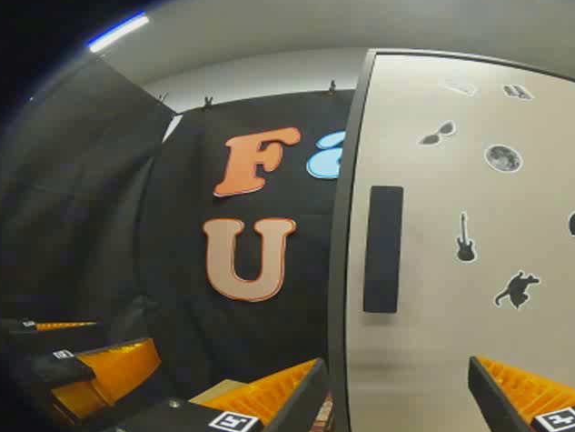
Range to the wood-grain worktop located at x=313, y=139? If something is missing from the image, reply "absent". absent
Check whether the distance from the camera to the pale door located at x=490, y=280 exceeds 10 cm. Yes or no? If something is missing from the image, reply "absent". yes
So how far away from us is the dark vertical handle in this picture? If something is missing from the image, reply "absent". Approximately 27.0 cm.
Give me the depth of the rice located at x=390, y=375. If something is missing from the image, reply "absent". absent
